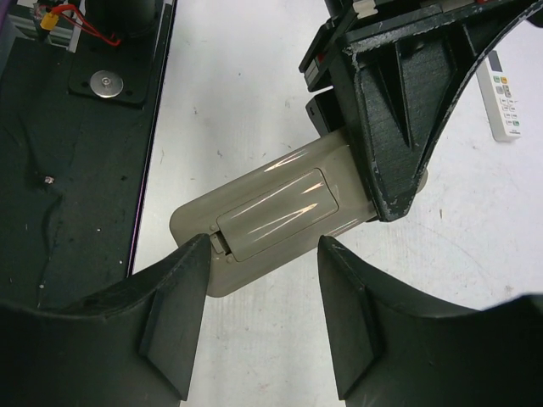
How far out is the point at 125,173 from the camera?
31.3 cm

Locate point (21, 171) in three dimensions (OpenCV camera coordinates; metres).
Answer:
(-0.215, -0.027, 0.286)

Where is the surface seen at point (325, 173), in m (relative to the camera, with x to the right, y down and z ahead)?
(0.027, -0.014, 0.163)

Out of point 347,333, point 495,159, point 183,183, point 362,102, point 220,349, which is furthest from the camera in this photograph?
point 495,159

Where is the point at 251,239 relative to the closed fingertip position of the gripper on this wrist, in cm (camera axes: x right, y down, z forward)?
(-0.6, -0.1, 0.7)

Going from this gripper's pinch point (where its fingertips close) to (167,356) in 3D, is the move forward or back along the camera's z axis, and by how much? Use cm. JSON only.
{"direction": "back", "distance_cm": 6.2}

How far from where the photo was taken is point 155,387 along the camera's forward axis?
0.261 feet

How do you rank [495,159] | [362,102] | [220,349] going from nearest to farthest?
[362,102] → [220,349] → [495,159]

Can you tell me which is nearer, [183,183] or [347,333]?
[347,333]

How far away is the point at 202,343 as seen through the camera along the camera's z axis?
29.4cm

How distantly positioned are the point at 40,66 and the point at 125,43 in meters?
0.082

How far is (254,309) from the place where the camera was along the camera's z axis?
1.036ft

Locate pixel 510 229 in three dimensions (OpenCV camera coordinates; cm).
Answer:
(32.1, 3.6, 44.1)

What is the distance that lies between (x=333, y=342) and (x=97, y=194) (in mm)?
262

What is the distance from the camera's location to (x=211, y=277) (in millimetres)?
157

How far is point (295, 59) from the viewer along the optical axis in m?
0.407

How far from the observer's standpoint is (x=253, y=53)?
39.1 centimetres

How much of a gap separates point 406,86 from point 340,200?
6.0 cm

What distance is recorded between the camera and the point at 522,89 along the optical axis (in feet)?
1.721

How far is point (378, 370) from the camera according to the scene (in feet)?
0.231

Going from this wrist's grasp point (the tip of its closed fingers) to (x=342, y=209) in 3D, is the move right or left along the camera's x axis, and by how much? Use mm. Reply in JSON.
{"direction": "right", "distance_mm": 38}

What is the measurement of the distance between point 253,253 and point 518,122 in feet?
1.655

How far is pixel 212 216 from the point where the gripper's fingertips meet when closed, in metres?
0.027

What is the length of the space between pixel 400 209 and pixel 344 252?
0.173 ft

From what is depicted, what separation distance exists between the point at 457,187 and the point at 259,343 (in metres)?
0.320

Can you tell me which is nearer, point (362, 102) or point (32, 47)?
point (362, 102)

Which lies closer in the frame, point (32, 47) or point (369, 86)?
point (369, 86)
